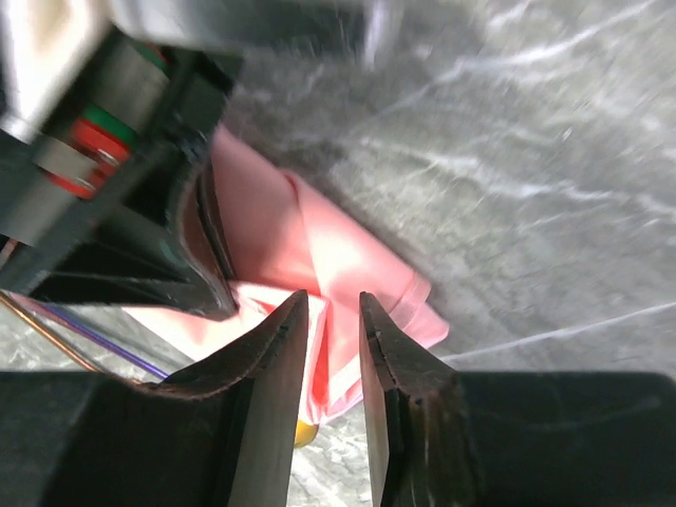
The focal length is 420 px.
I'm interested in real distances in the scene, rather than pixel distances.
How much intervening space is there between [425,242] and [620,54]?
0.088 metres

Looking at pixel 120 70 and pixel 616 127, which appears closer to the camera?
pixel 120 70

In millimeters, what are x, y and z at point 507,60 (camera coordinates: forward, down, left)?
(137, -63, -54)

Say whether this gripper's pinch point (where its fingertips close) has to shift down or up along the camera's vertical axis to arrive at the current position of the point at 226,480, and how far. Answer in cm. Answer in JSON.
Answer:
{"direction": "down", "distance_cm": 1.8}

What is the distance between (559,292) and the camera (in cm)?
15.7

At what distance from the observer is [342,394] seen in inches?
7.06

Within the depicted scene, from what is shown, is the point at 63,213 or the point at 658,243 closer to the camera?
the point at 63,213

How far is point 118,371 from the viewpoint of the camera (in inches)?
9.88

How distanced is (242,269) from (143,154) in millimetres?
109

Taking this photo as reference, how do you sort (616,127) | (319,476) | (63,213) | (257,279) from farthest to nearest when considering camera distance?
(319,476) → (257,279) → (616,127) → (63,213)

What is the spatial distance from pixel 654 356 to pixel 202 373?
0.164 m

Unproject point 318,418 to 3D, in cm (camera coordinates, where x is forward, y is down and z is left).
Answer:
(18.9, 7.6, 1.3)

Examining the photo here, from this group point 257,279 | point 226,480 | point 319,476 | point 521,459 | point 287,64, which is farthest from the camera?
point 319,476

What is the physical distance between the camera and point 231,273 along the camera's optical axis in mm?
176

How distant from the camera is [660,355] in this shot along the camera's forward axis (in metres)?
0.154

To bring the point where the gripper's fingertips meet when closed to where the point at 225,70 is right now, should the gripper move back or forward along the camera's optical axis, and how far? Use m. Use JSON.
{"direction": "back", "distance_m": 0.046}

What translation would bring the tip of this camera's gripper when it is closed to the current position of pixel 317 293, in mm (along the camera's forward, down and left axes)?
(26, -1, 7)

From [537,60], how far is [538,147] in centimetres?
2.8

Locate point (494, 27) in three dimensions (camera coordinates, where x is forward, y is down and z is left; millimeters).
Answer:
(135, -73, -49)

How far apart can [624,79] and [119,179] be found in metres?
0.147

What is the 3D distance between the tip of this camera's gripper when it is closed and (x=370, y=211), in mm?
42

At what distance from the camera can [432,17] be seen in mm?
139

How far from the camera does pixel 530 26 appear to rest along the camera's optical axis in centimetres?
13.2

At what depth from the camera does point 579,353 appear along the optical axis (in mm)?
163

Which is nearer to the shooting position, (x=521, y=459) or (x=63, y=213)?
(x=521, y=459)

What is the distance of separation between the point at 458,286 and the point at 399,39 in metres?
0.095

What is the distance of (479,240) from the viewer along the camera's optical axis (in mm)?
160
